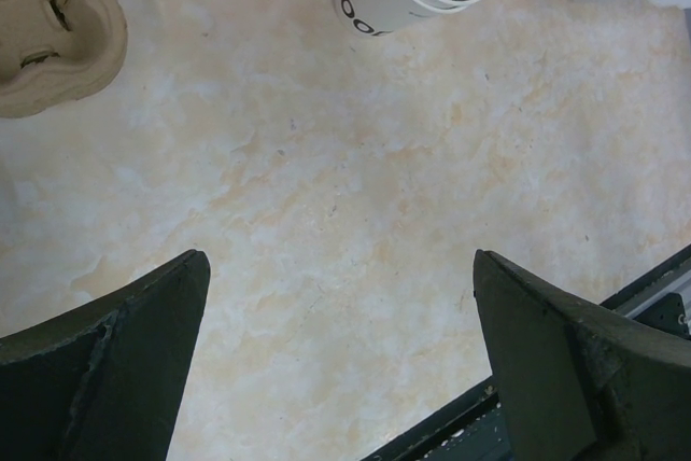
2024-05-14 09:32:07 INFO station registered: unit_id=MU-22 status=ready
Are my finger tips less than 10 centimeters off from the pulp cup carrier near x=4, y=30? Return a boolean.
False
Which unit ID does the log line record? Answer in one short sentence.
The log line records the unit ID MU-22.
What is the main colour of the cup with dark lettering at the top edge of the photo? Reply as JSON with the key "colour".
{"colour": "white"}
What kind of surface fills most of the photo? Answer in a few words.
A beige, marble-patterned surface
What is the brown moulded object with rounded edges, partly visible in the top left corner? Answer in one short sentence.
It is a moulded pulp cup carrier.
